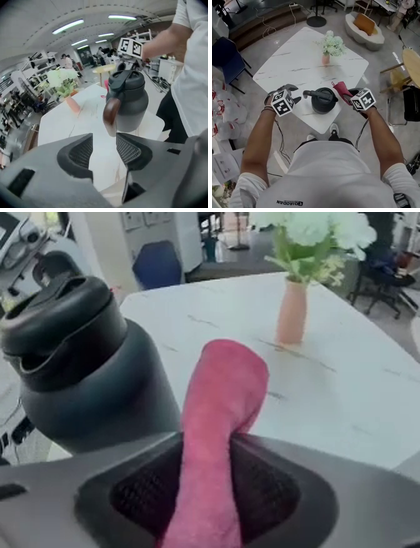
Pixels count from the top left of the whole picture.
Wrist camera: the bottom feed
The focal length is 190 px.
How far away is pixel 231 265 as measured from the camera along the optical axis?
2253 mm

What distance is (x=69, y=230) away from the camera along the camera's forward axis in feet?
3.958

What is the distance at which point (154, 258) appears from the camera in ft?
4.215

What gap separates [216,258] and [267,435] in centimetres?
297.4

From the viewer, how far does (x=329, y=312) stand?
0.426 metres

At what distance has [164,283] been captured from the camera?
1411 mm

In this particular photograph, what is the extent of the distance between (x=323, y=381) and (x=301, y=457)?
10.84 inches

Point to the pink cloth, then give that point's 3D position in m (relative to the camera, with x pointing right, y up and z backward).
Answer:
(219, 397), at (0.006, -0.010, -0.112)

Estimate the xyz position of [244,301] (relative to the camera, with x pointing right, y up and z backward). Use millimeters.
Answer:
(101, 225, -507)

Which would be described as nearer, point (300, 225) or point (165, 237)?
point (300, 225)

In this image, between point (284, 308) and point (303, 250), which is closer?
point (303, 250)

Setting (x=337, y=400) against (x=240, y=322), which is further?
(x=240, y=322)

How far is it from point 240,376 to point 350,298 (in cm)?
242.0

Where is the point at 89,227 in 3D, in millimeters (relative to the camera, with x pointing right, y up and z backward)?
(-1104, 1304, -1151)

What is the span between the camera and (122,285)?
1.533m

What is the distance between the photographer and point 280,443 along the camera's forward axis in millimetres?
88

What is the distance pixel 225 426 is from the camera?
0.350ft

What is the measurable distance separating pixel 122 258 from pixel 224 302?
1.402 metres
